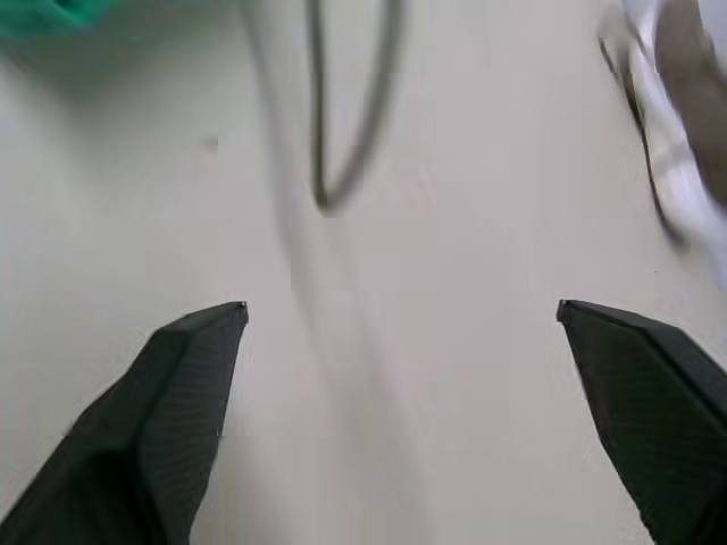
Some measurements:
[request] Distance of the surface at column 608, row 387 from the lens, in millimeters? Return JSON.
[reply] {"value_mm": 83}
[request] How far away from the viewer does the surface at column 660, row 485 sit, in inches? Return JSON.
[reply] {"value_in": 2.7}
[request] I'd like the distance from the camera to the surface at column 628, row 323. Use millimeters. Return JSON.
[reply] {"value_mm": 78}
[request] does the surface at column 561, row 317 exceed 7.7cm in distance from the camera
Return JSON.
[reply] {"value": true}
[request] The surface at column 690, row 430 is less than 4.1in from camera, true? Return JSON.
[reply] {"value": true}
